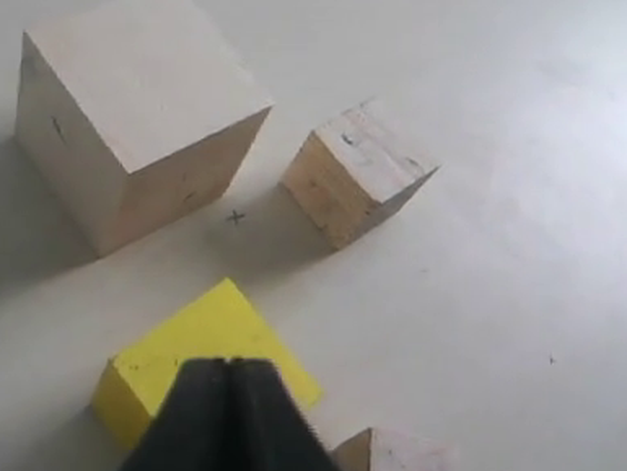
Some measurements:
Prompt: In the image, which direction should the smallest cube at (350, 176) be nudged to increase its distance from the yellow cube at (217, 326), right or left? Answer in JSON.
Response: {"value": "right"}

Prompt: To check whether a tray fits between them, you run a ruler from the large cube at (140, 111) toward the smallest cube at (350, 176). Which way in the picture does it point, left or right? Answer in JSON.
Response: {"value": "right"}

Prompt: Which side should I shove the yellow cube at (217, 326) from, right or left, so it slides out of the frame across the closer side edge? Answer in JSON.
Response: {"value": "right"}

